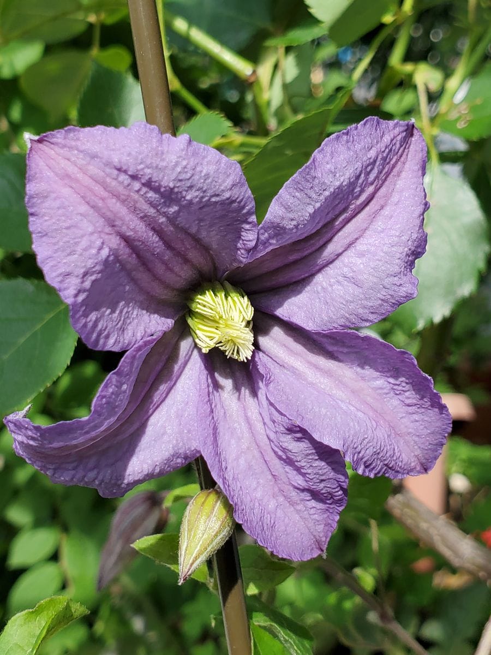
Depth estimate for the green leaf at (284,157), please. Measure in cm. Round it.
21 centimeters.
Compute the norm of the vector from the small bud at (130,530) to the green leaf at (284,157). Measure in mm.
111 millimeters.
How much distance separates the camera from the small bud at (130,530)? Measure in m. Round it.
0.26 meters.
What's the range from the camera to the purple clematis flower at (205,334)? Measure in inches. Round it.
8 inches.
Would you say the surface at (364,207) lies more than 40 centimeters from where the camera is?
Nope.
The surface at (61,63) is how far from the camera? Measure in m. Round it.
0.29 meters.
